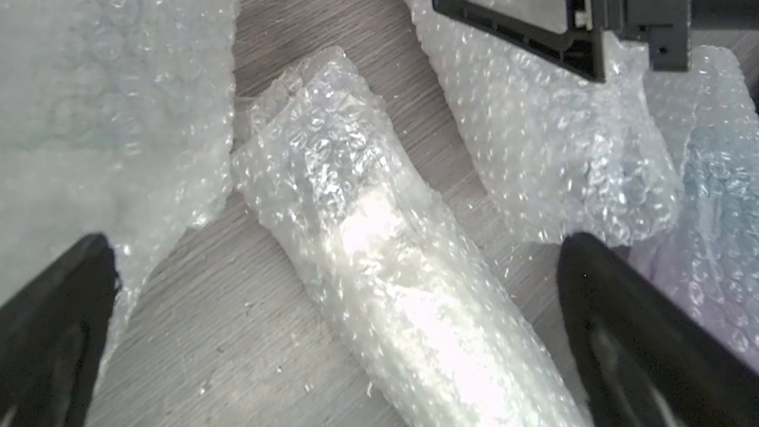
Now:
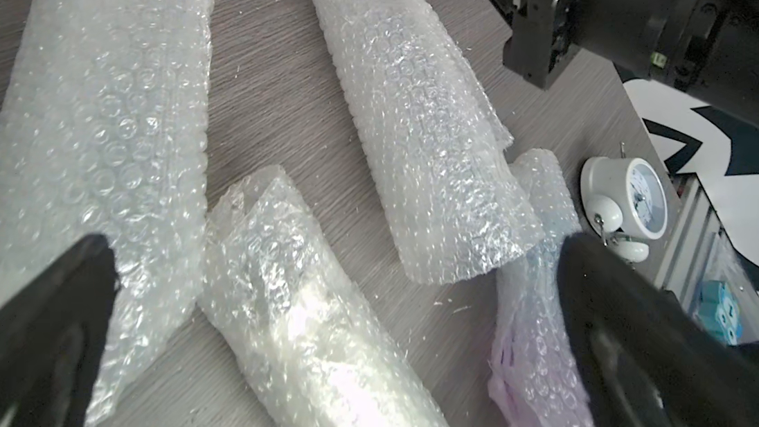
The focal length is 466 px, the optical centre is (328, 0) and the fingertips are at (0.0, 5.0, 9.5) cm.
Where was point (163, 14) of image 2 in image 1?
out of view
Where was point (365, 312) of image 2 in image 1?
[448, 230]
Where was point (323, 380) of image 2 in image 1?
[387, 305]
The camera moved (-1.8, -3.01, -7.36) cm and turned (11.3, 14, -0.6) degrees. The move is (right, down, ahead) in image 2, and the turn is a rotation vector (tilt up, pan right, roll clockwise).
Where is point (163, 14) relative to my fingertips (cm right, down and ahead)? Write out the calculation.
Same point in image 1: out of view, so can't triangulate
Depth by eye ~ 22.9 cm
Right of the camera = (x - centre x) * depth / focal length = (163 - 328) * 22.9 / 466 = -8.1 cm
Down from the camera = (y - centre y) * depth / focal length = (14 - 0) * 22.9 / 466 = 0.7 cm
Offset = (right, down, depth) - fingertips = (-8.1, 0.7, 22.9) - (0.0, 5.0, 9.5) = (-8.1, -4.3, 13.4) cm
Between the fingers? no
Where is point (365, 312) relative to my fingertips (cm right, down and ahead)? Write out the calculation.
Same point in image 1: (448, 230)
Lens distortion: small, but non-square pixels can throw off triangulation
Depth by eye ~ 26.8 cm
Right of the camera ~ 2.1 cm
Down from the camera ~ 16.9 cm
Offset = (right, down, depth) - fingertips = (2.1, 16.9, 26.8) - (0.0, 5.0, 9.5) = (2.1, 11.9, 17.3) cm
Between the fingers? no
